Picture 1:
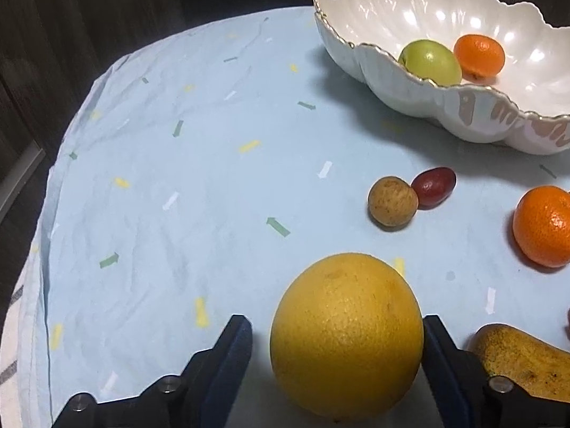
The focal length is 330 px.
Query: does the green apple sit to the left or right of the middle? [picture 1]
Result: right
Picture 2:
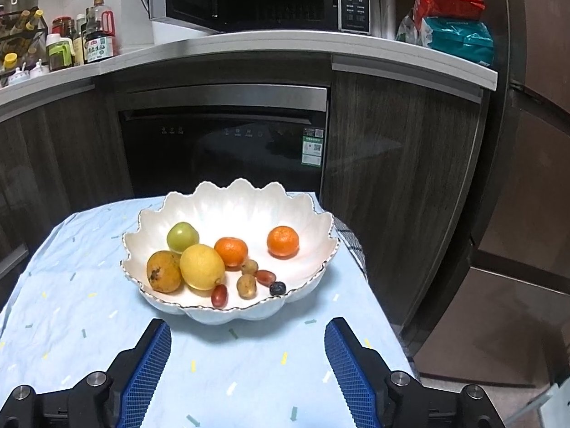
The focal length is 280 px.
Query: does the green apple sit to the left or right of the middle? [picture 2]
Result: left
